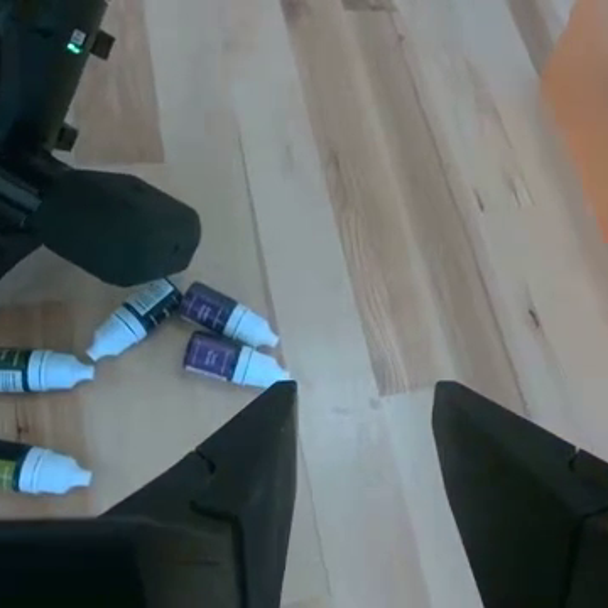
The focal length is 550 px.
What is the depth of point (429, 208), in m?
0.324
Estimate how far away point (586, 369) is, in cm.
30.5
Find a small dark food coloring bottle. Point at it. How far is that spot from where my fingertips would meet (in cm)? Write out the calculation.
Where the fingertips would meet: pixel (367, 402), depth ≈ 10.9 cm
Small dark food coloring bottle: pixel (2, 465), depth ≈ 21.3 cm
Ahead = object depth - fingertip depth = 21.3 - 10.9 = 10.4 cm
Right of the fingertips ≈ -13.2 cm
Down from the fingertips ≈ 4.2 cm
Straight-line distance = sqrt(ahead^2 + right^2 + down^2) = sqrt(10.4^2 + (-13.2)^2 + 4.2^2) = 17.3 cm
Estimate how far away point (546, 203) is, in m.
0.343
